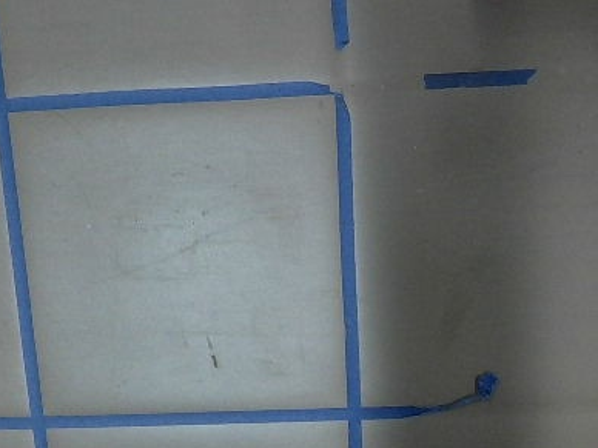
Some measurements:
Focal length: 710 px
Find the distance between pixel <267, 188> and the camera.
502 mm
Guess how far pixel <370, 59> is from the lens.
482 mm
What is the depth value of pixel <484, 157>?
489 mm
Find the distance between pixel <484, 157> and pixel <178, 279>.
233 mm
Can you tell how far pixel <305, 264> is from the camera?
510 mm
